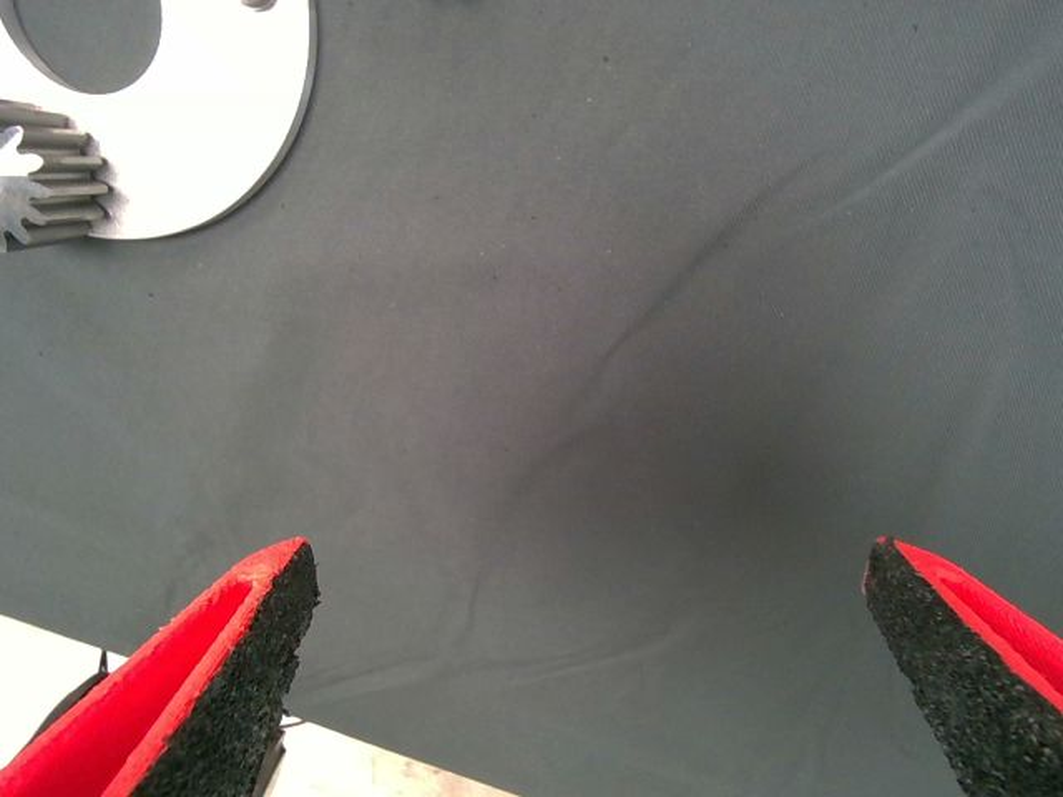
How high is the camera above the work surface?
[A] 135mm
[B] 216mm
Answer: B
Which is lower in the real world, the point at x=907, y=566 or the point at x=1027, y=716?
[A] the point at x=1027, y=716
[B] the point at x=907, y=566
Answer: B
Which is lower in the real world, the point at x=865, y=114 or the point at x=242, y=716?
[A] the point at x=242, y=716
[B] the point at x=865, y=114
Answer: B
